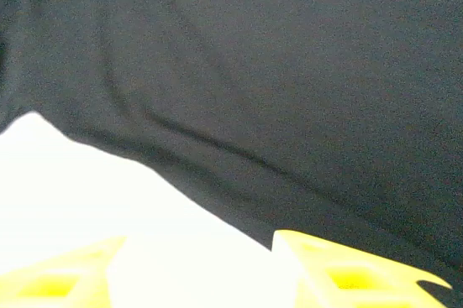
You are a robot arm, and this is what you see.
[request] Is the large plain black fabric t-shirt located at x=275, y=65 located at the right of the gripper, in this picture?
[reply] yes
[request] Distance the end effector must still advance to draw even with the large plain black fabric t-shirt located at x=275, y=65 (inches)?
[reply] approximately 4.5 in
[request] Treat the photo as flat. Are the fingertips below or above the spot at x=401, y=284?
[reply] above
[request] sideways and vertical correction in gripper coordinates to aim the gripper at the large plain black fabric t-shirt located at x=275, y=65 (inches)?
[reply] 1.7 in right, then 0.9 in up
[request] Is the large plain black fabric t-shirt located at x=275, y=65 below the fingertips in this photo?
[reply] no
